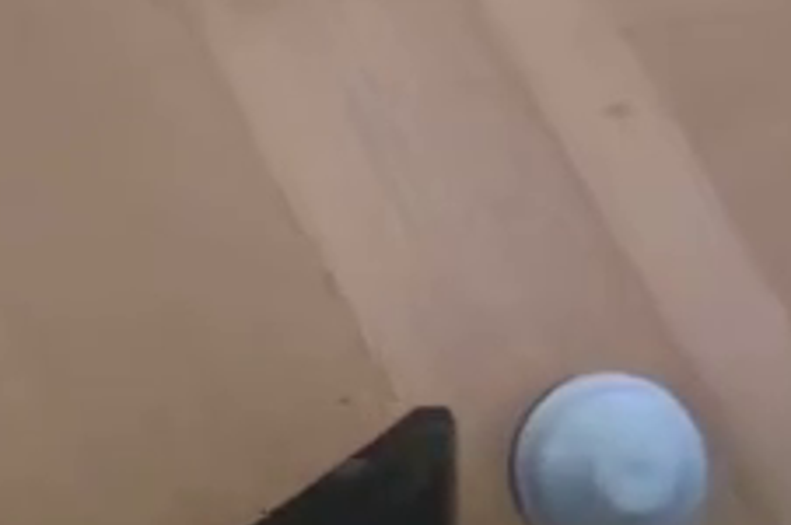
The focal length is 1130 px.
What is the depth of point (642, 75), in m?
0.140
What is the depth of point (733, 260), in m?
0.137
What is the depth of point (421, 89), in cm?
13.8
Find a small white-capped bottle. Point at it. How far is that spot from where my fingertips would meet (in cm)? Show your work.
Where the fingertips would meet: at (654, 499), depth ≈ 10.9 cm
Small white-capped bottle: at (607, 463), depth ≈ 12.4 cm
Ahead = object depth - fingertip depth = 12.4 - 10.9 = 1.5 cm
Right of the fingertips ≈ -0.4 cm
Down from the fingertips ≈ -0.1 cm
Total distance = √(ahead² + right² + down²) = √(1.5² + (-0.4)² + (-0.1)²) = 1.6 cm
